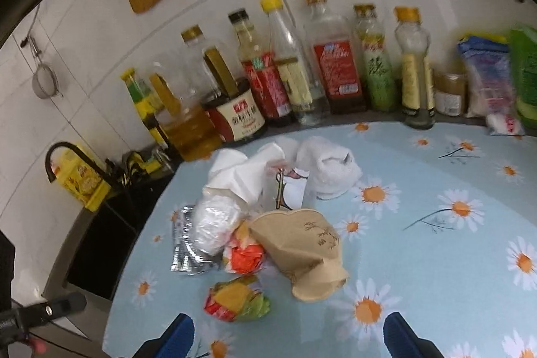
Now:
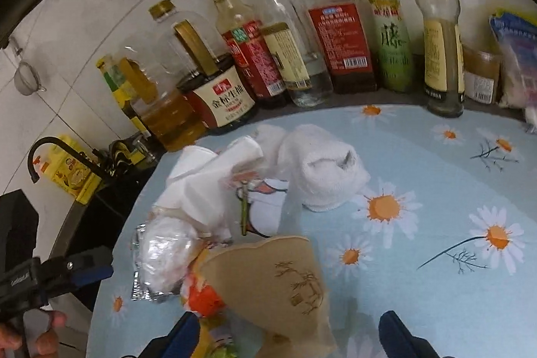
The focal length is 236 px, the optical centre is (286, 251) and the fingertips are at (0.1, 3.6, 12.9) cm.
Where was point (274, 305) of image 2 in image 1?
[306, 245]
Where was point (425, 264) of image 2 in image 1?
[407, 228]
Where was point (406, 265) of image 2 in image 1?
[393, 229]
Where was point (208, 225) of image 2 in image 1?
[248, 203]
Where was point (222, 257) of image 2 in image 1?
[266, 217]
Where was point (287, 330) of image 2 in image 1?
[318, 259]
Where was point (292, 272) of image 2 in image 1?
[316, 227]
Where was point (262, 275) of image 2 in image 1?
[296, 229]
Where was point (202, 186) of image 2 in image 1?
[245, 174]
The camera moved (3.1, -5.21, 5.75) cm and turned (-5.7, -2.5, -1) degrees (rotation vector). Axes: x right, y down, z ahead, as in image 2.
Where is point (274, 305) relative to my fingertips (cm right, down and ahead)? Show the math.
Same point in image 1: (306, 245)
Lens distortion: small
With the camera's turn undone = (306, 245) rotated by (5.7, 2.5, 1) degrees = (317, 222)
Shift in y = 222 - 305 = -83 px
Pixels from centre = 222 - 251 = -29 px
Depth = (focal length * move down - pixels from centre * move ahead) / shift = (236 * (-5.21) - (-29) * 5.75) / (-83) = (-1229.56 - (-166.75)) / (-83) = -1062.81 / (-83) = 12.8 cm
Right of the camera = (x - centre x) * depth / focal length = (274 - 286) * 12.8 / 236 = -0.7 cm
Down from the camera = (y - centre y) * depth / focal length = (305 - 251) * 12.8 / 236 = 2.9 cm
From the fingertips = (right, down, depth) - fingertips = (-0.7, 2.9, 12.8) - (0.1, 3.6, 12.9) = (-0.8, -0.7, -0.1) cm
Would the fingertips close on that exact spot? yes
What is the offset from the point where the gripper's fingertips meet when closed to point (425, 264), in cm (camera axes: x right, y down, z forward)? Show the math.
Same point in image 1: (407, 228)
Lens distortion: too large to triangulate
Depth: about 15.1 cm
Right of the camera: about 10.2 cm
Down from the camera: about 0.9 cm
From the fingertips = (right, down, depth) - fingertips = (10.2, 0.9, 15.1) - (0.1, 3.6, 12.9) = (10.1, -2.7, 2.2) cm
Would the fingertips close on that exact spot? no
